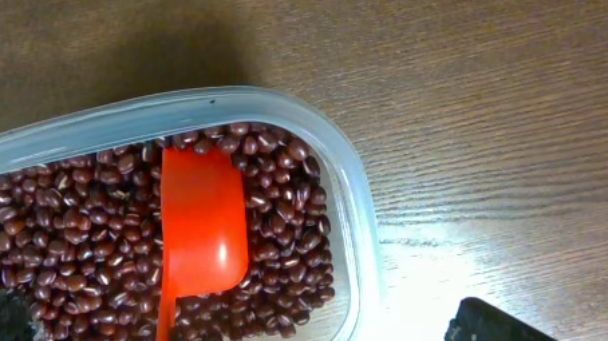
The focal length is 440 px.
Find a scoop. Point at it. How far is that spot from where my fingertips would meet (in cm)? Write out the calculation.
Where the fingertips would meet: pixel (245, 316), depth ≈ 9.5 cm
Scoop: pixel (204, 229), depth ≈ 14.8 cm
Forward = object depth − fingertip depth = 14.8 − 9.5 = 5.3 cm
Right of the fingertips ≈ -1.4 cm
Down from the fingertips ≈ -1.0 cm
Distance = √(forward² + right² + down²) = √(5.3² + (-1.4)² + (-1.0)²) = 5.6 cm
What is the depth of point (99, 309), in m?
0.170
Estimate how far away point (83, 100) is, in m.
0.200
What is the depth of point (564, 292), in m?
0.237
